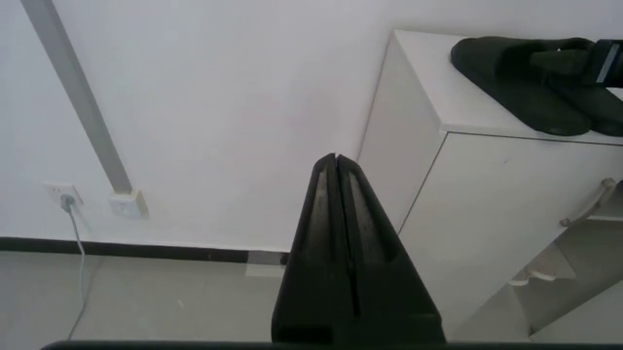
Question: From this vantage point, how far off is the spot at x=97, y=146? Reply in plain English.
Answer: About 76.6 cm from the camera.

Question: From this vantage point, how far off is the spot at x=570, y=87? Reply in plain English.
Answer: About 43.0 cm from the camera.

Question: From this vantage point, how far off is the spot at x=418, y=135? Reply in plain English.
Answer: About 44.2 cm from the camera.

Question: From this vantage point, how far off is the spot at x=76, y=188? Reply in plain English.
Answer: About 90.2 cm from the camera.

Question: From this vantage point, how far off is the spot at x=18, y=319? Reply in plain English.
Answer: About 97.8 cm from the camera.

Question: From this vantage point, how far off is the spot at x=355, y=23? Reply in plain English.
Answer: About 59.7 cm from the camera.

